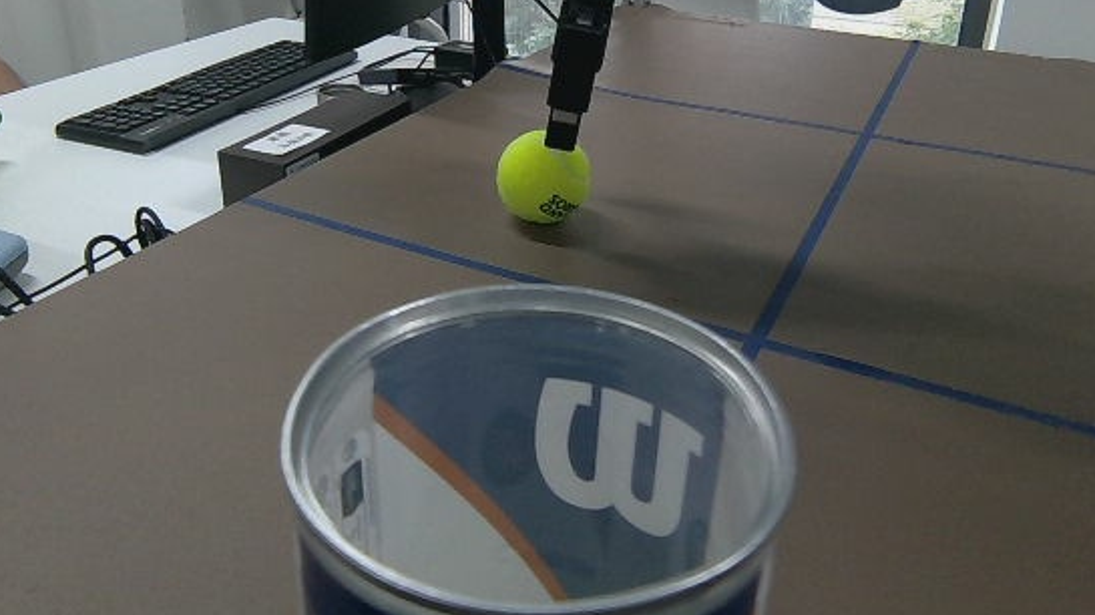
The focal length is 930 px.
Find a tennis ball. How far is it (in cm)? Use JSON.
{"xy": [541, 179], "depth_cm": 66.2}
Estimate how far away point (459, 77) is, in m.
1.20
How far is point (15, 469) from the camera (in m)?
0.44
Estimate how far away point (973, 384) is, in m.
0.51
